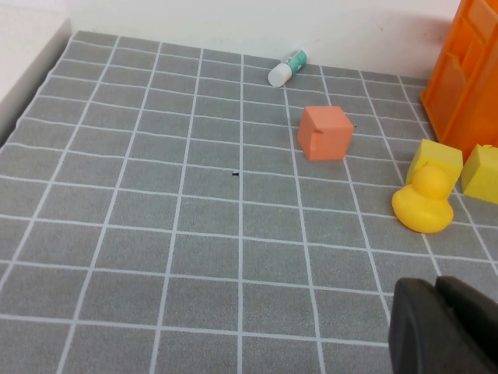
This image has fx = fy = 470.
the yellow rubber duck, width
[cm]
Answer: About 4.9 centimetres.
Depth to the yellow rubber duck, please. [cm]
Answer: Roughly 38.0 centimetres.
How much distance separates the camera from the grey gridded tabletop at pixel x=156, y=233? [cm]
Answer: Roughly 35.0 centimetres.
